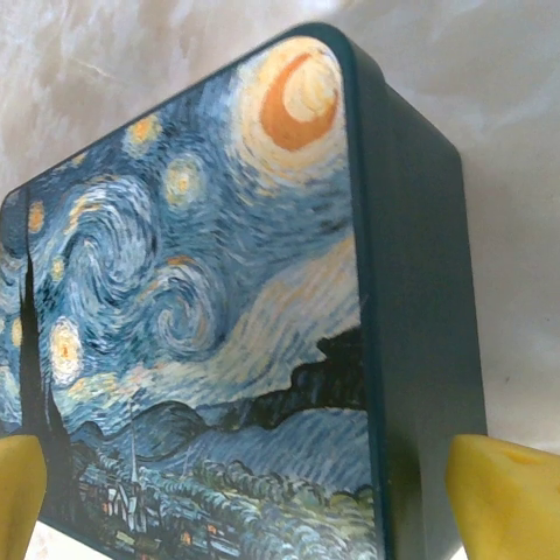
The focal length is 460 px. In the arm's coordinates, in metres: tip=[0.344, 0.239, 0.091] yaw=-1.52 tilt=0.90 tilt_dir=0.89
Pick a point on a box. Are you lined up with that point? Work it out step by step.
Box: pixel (219, 303)
Spot straight below the gripper: (260, 453)
Offset right in the image ≈ -0.011 m
Offset up in the image ≈ 0.033 m
Image right, in the arm's axes = (cos(yaw), sin(yaw)) = (cos(-1.52), sin(-1.52)) = (0.051, -0.999)
Image up, in the arm's axes = (-sin(yaw), cos(yaw)) = (0.999, 0.051)
Move = offset right × image right + offset up × image up = -0.011 × (0.051, -0.999) + 0.033 × (0.999, 0.051) = (0.032, 0.013) m
New position = tip + move = (0.344, 0.239) + (0.032, 0.013) = (0.376, 0.252) m
Length of the move = √(0.032² + 0.013²) = 0.035 m
Lined up (within 0.02 m)? 0.035 ≥ 0.02, so no
